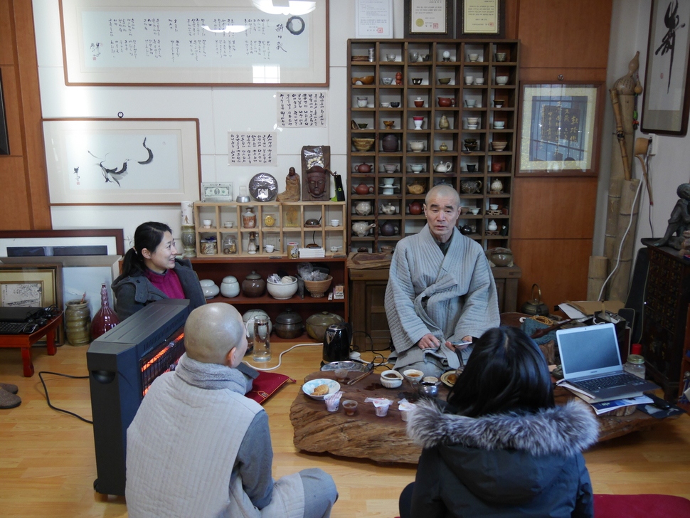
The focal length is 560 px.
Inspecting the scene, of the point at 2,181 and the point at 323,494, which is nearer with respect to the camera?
the point at 323,494

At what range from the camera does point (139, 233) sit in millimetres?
3080

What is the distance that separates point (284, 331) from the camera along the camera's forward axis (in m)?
4.39

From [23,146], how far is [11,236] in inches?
27.7

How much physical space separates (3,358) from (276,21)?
319cm

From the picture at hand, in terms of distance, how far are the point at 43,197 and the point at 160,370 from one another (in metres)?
2.60

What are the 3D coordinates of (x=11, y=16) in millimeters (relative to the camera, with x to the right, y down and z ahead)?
(-2456, -1781, 4152)

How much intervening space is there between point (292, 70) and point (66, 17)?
170 centimetres

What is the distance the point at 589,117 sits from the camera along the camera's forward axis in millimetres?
4387

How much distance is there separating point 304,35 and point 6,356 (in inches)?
128

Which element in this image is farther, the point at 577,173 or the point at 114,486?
the point at 577,173

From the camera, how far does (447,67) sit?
4348mm

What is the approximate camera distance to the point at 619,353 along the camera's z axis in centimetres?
307

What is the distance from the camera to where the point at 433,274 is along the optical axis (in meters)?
3.39

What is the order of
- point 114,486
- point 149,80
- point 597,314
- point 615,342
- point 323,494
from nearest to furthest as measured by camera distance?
point 323,494
point 114,486
point 615,342
point 597,314
point 149,80

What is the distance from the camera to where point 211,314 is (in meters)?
1.64

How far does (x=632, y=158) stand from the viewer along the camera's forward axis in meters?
4.38

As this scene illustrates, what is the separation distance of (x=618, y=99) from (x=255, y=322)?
3.22 m

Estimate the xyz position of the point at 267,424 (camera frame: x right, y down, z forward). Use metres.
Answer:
(-0.23, 0.49, 1.68)

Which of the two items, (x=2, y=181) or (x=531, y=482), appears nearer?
(x=531, y=482)

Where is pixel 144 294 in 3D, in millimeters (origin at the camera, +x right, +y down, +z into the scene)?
(-1069, 187, 3004)

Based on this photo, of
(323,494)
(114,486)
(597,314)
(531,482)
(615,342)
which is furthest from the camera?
(597,314)

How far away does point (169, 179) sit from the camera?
4422mm
